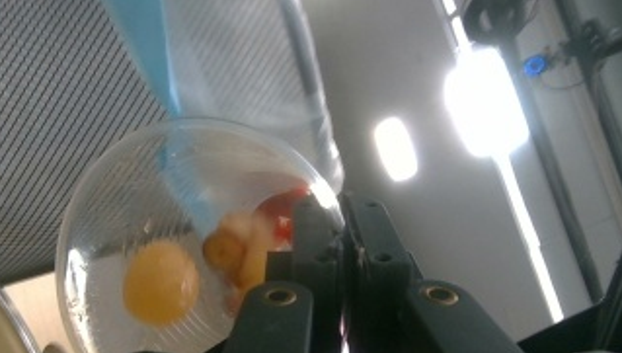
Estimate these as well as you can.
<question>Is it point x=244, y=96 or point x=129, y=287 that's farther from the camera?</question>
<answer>point x=244, y=96</answer>
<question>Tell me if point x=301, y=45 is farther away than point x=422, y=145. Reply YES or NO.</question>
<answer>NO</answer>
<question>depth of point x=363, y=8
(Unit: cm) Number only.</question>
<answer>233</answer>
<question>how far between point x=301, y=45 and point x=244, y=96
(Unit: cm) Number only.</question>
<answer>3</answer>
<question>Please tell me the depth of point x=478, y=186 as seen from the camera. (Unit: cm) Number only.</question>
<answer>232</answer>
